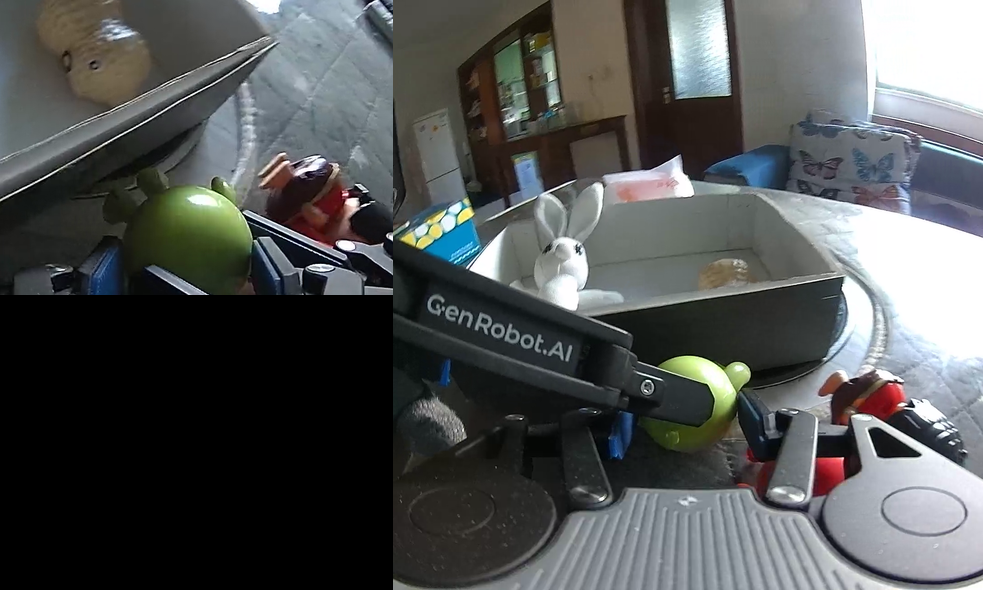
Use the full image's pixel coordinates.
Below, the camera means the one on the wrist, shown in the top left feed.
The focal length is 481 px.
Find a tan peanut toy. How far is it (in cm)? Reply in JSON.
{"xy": [93, 38], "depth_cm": 21.8}
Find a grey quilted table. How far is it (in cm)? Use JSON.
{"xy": [348, 98], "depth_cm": 41.1}
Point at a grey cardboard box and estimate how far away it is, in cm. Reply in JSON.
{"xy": [29, 176], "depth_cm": 12.1}
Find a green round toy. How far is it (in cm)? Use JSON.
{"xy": [189, 237], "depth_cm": 14.6}
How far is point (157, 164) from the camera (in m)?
0.251
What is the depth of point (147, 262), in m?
0.147
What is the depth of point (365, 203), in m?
0.234
